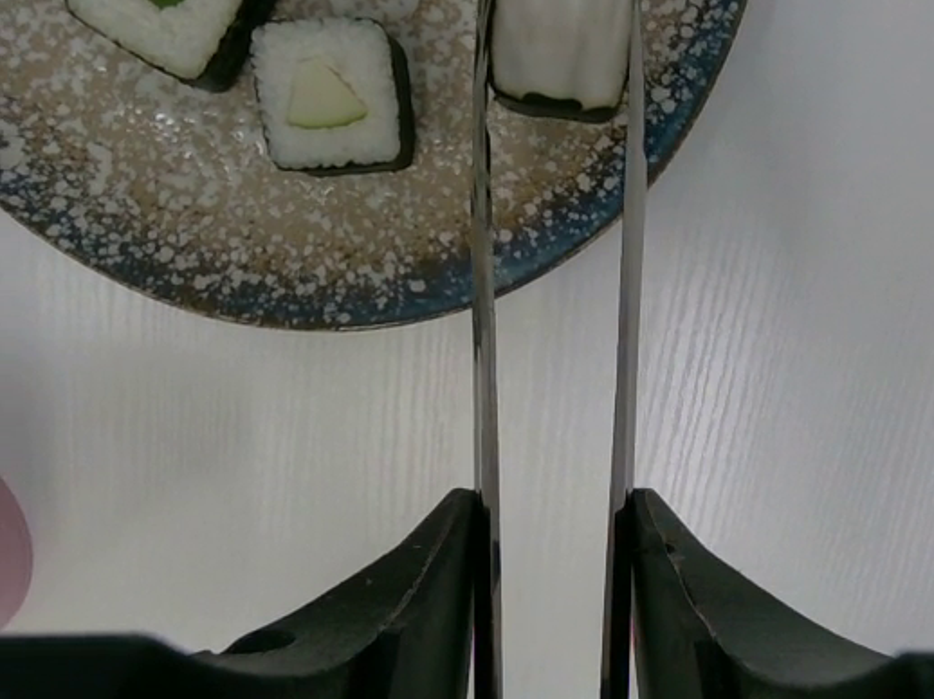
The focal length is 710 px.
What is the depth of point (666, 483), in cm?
27.1
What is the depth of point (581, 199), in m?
0.228
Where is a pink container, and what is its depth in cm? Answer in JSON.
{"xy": [15, 544], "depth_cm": 26.5}
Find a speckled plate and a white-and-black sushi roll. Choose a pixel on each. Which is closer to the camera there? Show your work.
Speckled plate: at (143, 173), depth ≈ 22.7 cm
White-and-black sushi roll: at (334, 94), depth ≈ 20.3 cm
Comparison: 20.3 < 22.7
Closer to the camera: white-and-black sushi roll
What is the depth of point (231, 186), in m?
0.230
